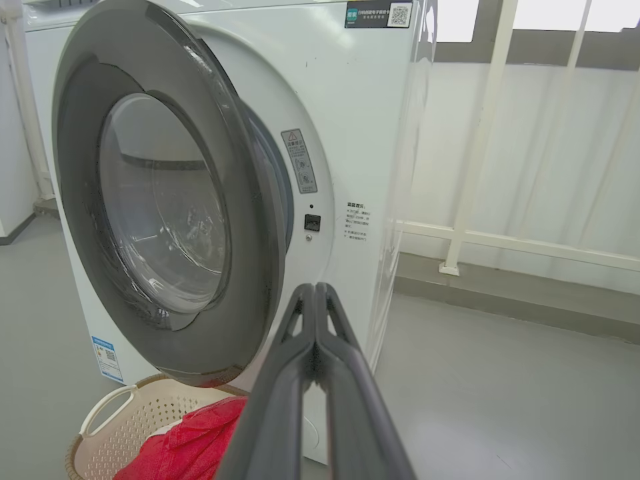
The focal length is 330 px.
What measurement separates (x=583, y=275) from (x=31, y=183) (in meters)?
2.598

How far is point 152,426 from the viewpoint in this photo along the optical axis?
0.563 metres

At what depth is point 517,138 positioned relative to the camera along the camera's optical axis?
3.573ft

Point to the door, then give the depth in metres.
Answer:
(78, 167), 0.488 metres

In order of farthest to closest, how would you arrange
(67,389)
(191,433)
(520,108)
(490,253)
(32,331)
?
(490,253), (520,108), (32,331), (67,389), (191,433)

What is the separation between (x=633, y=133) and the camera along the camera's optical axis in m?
0.988

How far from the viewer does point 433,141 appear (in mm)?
1156

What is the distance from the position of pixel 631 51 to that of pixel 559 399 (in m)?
0.972

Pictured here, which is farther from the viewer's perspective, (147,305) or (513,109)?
(513,109)

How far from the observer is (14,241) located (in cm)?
145.2

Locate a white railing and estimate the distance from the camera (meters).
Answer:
(478, 133), 1.033 meters

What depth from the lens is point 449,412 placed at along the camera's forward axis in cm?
73.2

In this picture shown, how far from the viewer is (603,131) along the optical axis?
1.010 meters

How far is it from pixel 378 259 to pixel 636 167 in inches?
43.72

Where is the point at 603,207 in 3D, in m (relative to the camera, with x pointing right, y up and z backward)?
(0.910, 0.106, -1.078)

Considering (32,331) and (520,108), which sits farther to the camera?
(520,108)

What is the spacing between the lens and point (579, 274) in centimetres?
123.1

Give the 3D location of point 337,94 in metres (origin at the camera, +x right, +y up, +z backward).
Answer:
(0.017, 0.159, -0.358)

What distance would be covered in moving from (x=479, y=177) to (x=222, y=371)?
0.989 metres
